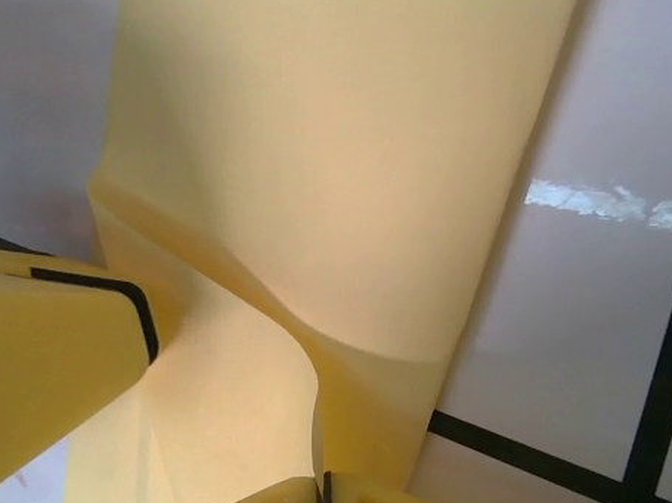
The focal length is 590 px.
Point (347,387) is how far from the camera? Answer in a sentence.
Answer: The z-distance from the camera to point (347,387) is 3.9 inches.
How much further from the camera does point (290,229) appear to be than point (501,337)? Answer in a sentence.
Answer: The camera's distance to point (290,229) is greater than its distance to point (501,337) by 0.8 inches.
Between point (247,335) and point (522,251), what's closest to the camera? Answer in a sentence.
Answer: In this photo, of point (247,335) and point (522,251), the one closer to the camera is point (522,251).
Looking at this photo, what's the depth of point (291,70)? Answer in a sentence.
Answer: Point (291,70) sits 4.0 inches from the camera.
